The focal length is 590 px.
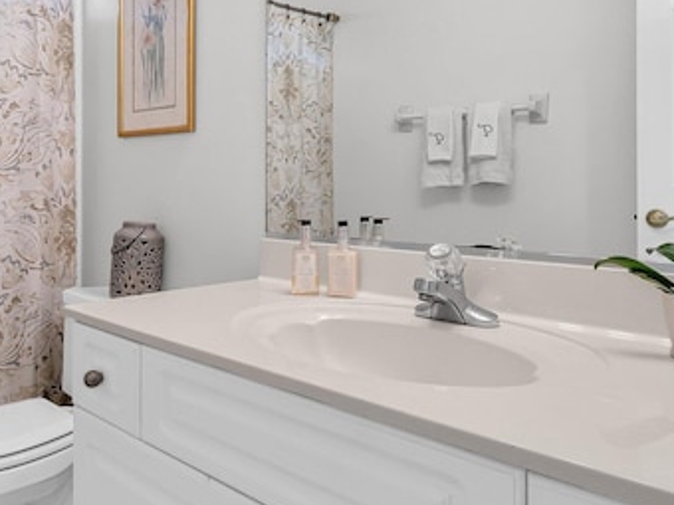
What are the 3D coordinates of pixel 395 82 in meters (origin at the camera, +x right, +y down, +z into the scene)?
(0.12, -0.38, 1.33)

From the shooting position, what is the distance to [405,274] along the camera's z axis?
1.29m

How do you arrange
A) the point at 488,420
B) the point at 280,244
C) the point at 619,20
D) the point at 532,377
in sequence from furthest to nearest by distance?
the point at 280,244 > the point at 619,20 > the point at 532,377 > the point at 488,420

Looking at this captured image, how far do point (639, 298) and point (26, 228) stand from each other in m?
1.77

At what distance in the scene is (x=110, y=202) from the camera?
1998 mm

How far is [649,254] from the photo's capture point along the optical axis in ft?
3.52

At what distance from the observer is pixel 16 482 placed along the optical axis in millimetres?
1360

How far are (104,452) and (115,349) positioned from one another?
193mm

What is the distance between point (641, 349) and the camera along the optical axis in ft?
3.18

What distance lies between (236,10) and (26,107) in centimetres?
87

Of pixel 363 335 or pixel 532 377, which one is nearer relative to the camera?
pixel 532 377

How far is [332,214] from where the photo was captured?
147 centimetres

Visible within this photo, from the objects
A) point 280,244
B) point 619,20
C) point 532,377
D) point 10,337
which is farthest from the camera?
point 10,337

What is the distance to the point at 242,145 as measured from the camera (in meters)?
1.58

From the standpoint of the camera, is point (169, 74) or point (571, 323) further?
point (169, 74)

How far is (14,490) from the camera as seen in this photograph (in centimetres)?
136

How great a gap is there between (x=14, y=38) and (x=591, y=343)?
1896 millimetres

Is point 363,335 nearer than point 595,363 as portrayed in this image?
No

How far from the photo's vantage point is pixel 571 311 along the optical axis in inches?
43.2

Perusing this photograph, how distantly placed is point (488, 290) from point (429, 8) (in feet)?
1.94

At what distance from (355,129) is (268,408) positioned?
2.66 ft

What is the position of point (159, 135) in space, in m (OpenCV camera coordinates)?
(-0.56, -0.37, 1.79)

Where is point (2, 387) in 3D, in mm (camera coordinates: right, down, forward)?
(-1142, 462, 1902)
